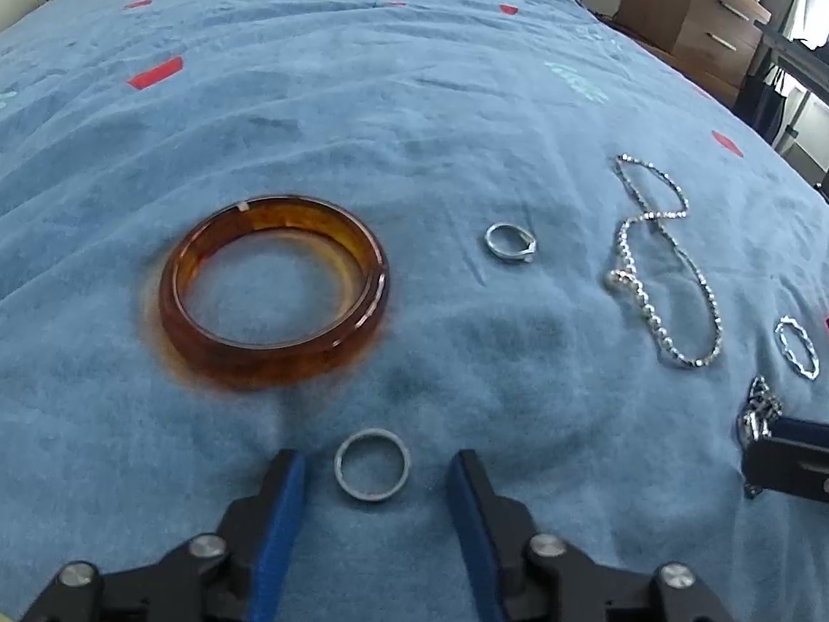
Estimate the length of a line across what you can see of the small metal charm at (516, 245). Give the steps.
Actual span ≈ 2.1 cm
Edges: (485, 233), (535, 253)
Span in pixels = √((535 - 485)² + (253 - 233)²) = 54 px
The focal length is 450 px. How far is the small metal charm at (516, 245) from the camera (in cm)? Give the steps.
Distance from the camera = focal length · actual span / span in pixels = 450 · 2.1 / 54 = 17.5 cm
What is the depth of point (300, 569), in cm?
9.7
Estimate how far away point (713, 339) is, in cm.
15.3
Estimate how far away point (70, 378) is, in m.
0.113
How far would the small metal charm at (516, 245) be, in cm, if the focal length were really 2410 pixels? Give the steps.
Distance from the camera = focal length · actual span / span in pixels = 2410 · 2.1 / 54 = 93.7 cm
